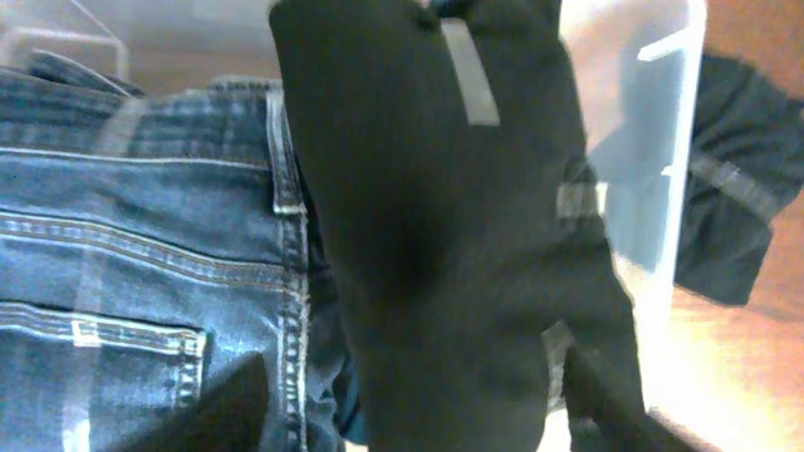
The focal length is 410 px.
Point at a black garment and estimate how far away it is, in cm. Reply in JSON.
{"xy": [465, 268], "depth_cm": 15.0}
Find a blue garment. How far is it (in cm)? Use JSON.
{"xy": [163, 278], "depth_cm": 17.6}
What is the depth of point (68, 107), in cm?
18.1
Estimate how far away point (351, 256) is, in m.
0.154
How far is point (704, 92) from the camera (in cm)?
28.0
